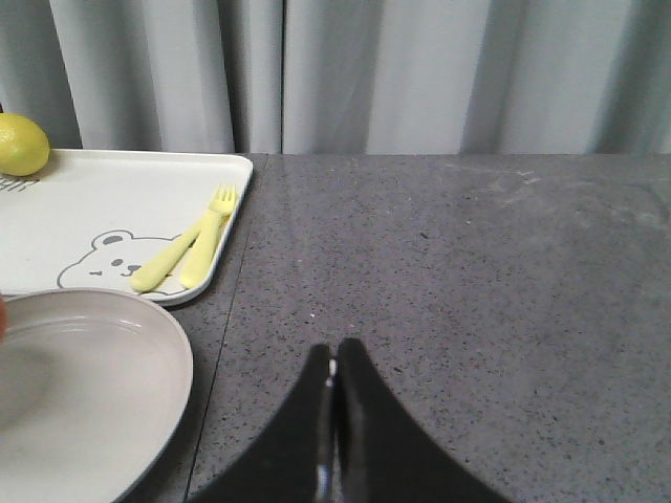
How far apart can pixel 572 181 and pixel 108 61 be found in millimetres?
560

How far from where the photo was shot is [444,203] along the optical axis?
21.75 inches

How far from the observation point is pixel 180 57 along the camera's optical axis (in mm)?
596

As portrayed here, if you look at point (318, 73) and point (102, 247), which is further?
point (318, 73)

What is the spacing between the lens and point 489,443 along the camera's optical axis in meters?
0.309

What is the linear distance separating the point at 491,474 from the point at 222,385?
17.2 centimetres

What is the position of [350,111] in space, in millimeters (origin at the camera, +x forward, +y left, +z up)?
(658, -23, 163)

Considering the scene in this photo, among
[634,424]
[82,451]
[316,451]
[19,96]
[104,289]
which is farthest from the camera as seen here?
[19,96]

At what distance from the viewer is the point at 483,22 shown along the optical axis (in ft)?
1.896

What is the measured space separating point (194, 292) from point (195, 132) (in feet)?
1.007

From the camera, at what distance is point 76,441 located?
0.304 meters

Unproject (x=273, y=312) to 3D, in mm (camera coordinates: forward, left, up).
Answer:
(401, 46, -57)

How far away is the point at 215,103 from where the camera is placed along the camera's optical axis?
0.623 metres

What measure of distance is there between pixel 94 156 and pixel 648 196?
631 mm

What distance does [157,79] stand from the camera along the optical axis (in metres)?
0.624

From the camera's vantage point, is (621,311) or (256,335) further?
(621,311)

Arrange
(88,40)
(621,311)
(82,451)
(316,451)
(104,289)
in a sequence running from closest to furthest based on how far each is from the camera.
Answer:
(316,451) → (82,451) → (104,289) → (621,311) → (88,40)

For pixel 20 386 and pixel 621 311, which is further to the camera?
pixel 621 311

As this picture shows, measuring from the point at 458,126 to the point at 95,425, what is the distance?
51.5 centimetres

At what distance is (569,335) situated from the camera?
0.386 metres

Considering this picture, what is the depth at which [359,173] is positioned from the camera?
61.3 cm

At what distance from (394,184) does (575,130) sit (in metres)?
0.261

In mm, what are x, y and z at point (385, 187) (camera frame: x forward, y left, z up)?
(583, -60, 59)
